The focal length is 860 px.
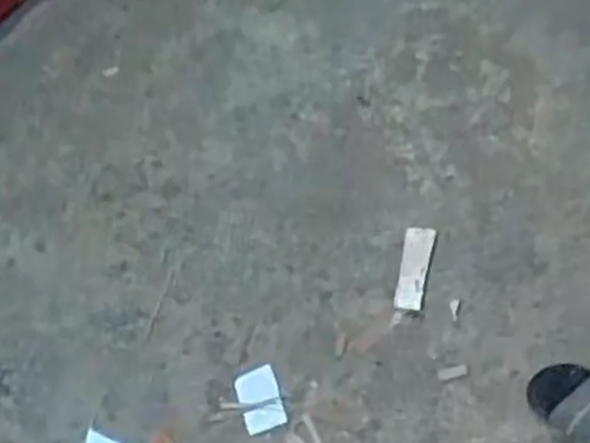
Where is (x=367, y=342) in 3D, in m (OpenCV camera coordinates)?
(0.107, 0.176, 1.236)

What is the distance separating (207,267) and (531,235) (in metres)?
0.483

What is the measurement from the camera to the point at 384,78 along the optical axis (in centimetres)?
138.4

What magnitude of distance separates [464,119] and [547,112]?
0.430 feet

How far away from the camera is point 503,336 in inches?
46.85

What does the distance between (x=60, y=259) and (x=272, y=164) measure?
346mm

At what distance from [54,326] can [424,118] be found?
638 mm

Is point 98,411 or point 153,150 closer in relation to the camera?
point 98,411

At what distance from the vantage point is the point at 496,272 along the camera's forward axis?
123.3 cm

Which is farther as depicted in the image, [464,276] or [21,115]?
[21,115]

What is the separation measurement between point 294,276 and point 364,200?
15.6cm

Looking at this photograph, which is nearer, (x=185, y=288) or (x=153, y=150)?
(x=185, y=288)

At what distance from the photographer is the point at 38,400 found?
50.56 inches

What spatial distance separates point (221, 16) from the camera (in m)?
1.459

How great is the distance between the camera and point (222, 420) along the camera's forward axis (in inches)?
48.16

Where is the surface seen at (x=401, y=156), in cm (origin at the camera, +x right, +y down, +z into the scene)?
(16.7, -9.9, 132.6)

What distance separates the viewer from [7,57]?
1505 mm

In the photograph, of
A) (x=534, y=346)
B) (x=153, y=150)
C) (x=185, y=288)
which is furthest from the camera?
(x=153, y=150)

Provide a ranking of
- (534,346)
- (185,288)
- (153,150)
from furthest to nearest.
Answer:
(153,150) → (185,288) → (534,346)

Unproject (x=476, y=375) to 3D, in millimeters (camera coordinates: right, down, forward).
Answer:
(255, 216, 1173)

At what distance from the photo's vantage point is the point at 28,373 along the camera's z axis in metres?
1.302

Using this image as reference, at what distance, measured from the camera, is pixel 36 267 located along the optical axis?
4.435 feet

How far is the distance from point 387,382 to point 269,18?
0.628 m
